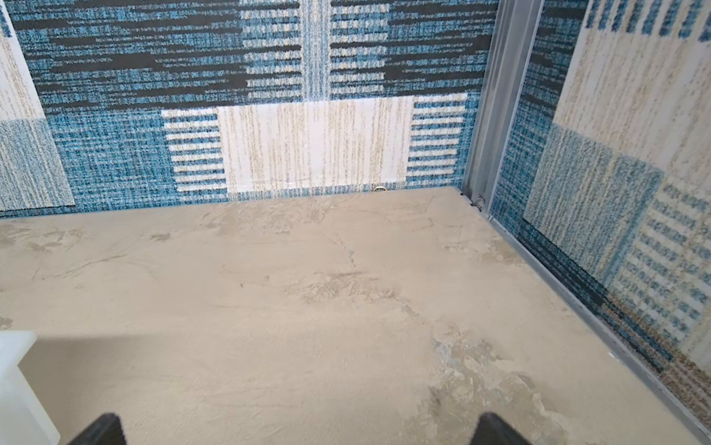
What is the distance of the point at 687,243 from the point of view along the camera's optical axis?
0.310 m

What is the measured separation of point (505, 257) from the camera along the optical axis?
1.277 feet

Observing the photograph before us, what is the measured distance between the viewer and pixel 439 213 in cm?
46.2

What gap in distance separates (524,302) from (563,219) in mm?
129

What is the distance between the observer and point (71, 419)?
0.657 ft

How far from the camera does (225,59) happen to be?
0.415 m

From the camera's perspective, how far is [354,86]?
1.523 feet

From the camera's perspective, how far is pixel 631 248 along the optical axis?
35.0 cm

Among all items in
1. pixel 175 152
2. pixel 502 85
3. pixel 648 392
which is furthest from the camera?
pixel 502 85

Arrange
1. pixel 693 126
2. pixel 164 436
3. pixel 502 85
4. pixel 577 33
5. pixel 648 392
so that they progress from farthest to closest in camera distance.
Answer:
1. pixel 502 85
2. pixel 577 33
3. pixel 693 126
4. pixel 648 392
5. pixel 164 436

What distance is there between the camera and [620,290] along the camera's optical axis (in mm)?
359

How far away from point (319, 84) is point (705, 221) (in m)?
0.367

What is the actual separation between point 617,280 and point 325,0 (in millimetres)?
394

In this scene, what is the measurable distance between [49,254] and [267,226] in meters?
0.238

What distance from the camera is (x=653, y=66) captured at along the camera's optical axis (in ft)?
1.076

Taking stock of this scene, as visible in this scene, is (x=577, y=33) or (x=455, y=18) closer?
(x=577, y=33)

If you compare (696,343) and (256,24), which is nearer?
(696,343)

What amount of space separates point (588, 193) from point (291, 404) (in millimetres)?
338

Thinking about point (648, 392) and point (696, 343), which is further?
point (696, 343)

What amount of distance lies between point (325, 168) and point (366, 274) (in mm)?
201

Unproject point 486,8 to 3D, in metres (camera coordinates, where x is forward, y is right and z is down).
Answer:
(0.465, 0.150, -0.235)

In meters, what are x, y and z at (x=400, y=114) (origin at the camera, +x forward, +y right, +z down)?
(0.494, 0.054, -0.132)

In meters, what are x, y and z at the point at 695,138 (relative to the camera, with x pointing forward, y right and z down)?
(0.302, 0.239, -0.055)
